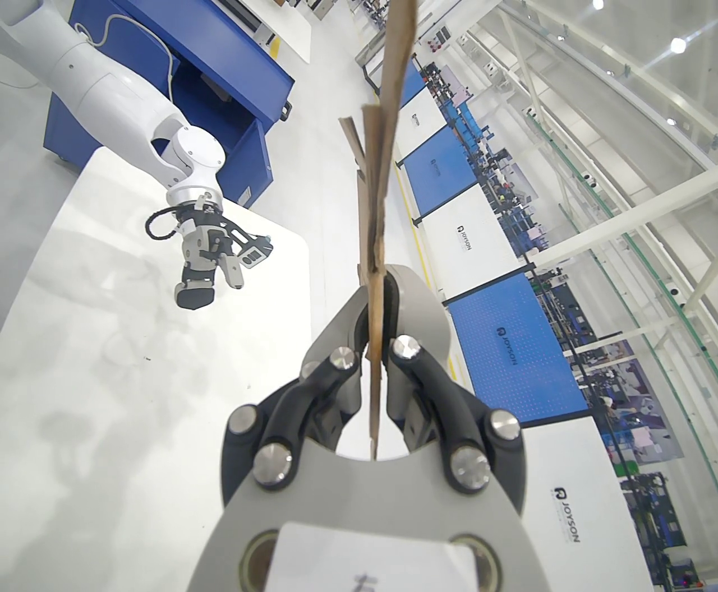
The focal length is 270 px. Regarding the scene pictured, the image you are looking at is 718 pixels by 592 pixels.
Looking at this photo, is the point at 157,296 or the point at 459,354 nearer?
the point at 157,296

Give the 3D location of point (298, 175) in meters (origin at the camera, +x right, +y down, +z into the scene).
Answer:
(-0.633, -0.967, 2.413)

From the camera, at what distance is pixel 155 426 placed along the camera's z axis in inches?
17.16

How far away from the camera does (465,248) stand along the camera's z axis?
3522 millimetres

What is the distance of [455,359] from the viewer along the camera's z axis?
326.2 centimetres

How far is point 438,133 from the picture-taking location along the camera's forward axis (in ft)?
14.298

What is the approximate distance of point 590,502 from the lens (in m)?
2.009

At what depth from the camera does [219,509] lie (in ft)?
1.484

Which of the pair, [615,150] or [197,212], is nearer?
[197,212]

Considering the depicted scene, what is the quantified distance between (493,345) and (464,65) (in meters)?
5.272

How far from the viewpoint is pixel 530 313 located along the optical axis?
2809 mm

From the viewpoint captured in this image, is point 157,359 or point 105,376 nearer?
point 105,376

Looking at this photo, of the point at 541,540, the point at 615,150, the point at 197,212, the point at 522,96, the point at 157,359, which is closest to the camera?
the point at 197,212

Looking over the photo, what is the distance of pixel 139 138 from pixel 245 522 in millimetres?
488

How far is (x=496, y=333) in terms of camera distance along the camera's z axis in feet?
9.787

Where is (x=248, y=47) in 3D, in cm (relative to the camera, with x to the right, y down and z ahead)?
(-49.9, -96.6, 103.9)

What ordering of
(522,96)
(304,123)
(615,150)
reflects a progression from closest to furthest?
(304,123)
(615,150)
(522,96)

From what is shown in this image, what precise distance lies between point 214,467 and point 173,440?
93mm

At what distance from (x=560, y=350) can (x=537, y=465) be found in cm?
107.8

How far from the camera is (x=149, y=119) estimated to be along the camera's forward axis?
0.351 metres

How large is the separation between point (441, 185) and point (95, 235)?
164.27 inches

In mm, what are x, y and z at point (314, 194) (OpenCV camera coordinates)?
(-498, -823, 2500)

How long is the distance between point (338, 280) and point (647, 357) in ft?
11.919
